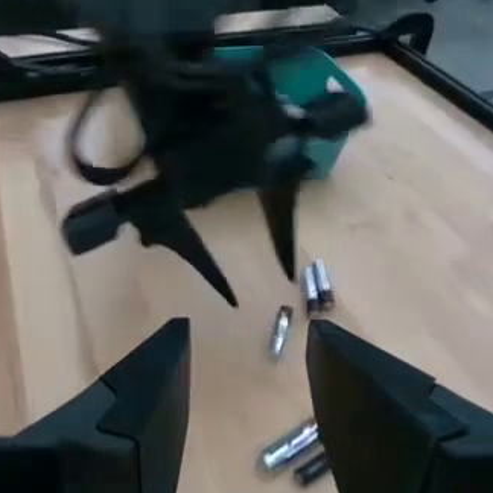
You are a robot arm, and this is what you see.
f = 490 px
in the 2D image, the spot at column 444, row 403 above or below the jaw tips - below
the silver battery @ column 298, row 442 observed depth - 28.8 cm
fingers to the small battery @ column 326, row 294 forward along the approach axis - 23.9 cm
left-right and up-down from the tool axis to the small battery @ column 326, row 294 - right 7.9 cm; down 10.6 cm
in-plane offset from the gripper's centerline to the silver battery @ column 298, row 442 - right 4.3 cm; down 15.1 cm
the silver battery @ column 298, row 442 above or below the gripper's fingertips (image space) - below
